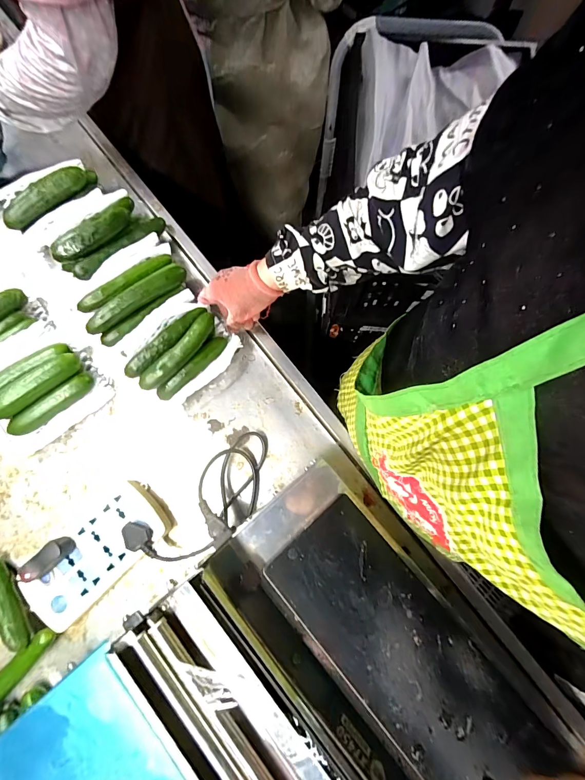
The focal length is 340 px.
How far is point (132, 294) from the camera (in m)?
0.514
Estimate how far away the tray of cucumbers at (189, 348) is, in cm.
51.3
